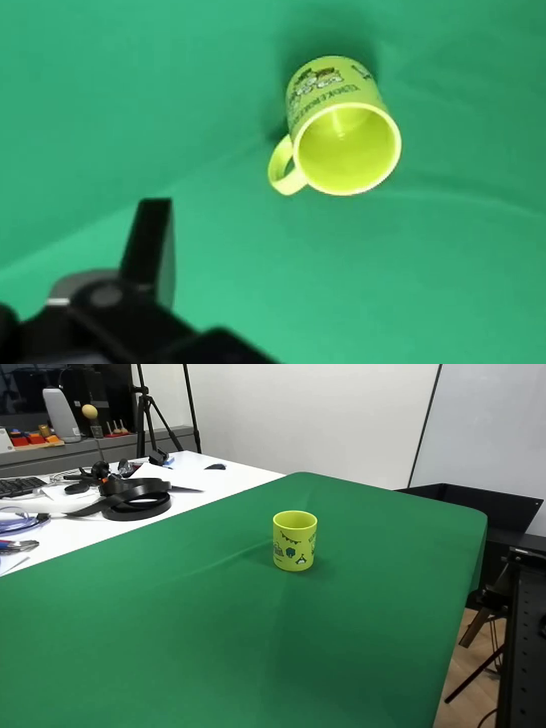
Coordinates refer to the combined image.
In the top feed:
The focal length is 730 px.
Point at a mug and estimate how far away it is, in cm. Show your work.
Position in the image: (346, 149)
Endpoints: (334, 195), (340, 56)
Apparent size = √((340 − 334)² + (195 − 56)²) = 139 px
Actual size ≈ 12.0 cm
Distance from the camera = focal length × actual size / apparent size = 730 × 12.0 / 139 = 63.0 cm
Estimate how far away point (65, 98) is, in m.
0.660
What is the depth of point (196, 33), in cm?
63.1
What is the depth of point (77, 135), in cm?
67.8
